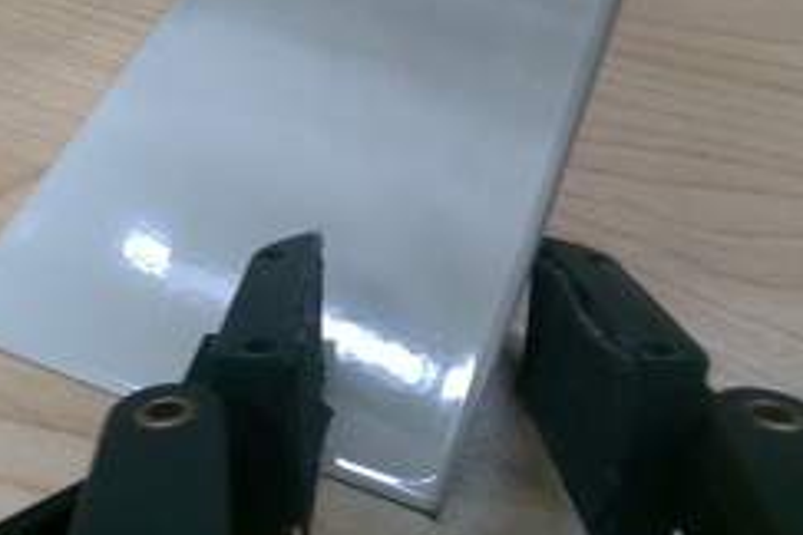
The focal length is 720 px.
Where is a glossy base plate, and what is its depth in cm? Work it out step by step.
Position in the image: (342, 100)
Edge pixels: (127, 72), (541, 229)
Size in pixels = √((541 − 127)² + (229 − 72)²) = 443 px
True size ≈ 8.8 cm
Depth = focal length × true size ÷ size in pixels = 720 × 8.8 ÷ 443 = 14.3 cm
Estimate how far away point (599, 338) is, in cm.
7.5
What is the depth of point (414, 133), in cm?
13.6
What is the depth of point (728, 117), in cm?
13.7
